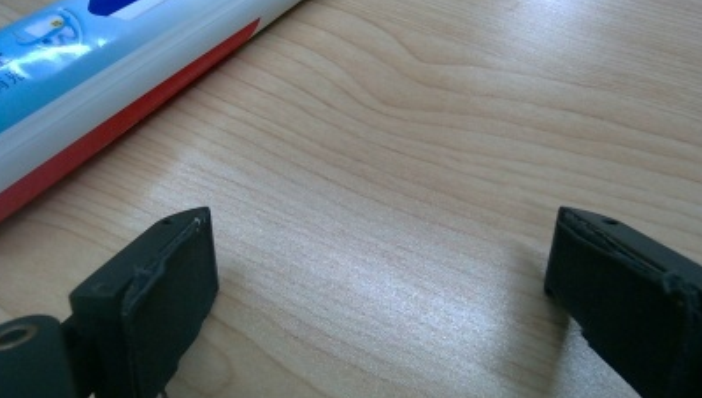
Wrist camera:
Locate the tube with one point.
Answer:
(81, 72)
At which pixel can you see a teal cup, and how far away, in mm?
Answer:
I can't answer that: there isn't a teal cup in the photo.
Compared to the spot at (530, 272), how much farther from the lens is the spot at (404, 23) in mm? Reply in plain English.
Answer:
The additional distance from the camera to the spot at (404, 23), beyond the spot at (530, 272), is 47 mm.
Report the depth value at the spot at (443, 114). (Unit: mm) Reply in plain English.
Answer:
Along the camera's viewing axis, the spot at (443, 114) is 129 mm out.
